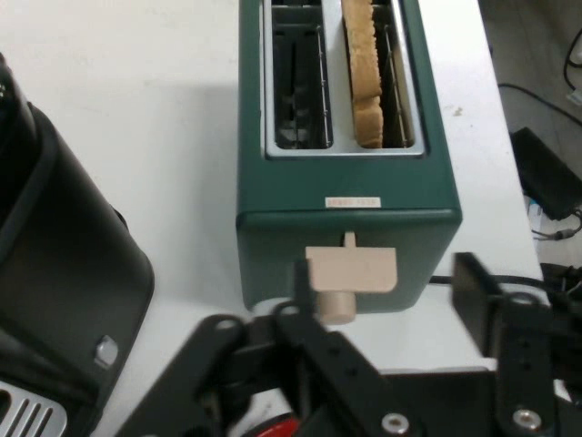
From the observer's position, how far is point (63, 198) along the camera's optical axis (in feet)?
0.94

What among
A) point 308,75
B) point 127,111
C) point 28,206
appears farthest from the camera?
point 127,111

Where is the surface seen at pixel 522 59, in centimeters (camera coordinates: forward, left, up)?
(133.4, -55.4, 38.0)

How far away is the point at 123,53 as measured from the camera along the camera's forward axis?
0.57 meters

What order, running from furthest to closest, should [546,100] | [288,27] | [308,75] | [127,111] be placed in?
[546,100], [127,111], [308,75], [288,27]

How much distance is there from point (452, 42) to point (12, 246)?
485 millimetres

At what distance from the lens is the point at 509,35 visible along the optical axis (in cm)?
137.7

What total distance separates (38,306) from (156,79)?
1.059 feet

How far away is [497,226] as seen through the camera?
0.47m

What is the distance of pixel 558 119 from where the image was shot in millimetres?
1242

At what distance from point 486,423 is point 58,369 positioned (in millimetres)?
296

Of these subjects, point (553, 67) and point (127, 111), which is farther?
point (553, 67)

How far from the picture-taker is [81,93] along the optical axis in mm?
539

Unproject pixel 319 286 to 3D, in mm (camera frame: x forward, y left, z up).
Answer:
(288, -15, -36)

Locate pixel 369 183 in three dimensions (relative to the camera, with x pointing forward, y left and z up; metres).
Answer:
(0.305, -0.043, 0.019)

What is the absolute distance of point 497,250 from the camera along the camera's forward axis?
460 millimetres

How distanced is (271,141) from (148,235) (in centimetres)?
19.1

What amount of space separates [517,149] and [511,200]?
0.74 metres

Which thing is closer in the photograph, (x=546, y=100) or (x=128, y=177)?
(x=128, y=177)

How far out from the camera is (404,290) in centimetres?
38.6

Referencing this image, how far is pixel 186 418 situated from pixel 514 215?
0.43 metres

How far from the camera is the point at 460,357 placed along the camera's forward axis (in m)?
0.42

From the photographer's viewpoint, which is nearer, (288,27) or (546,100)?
(288,27)
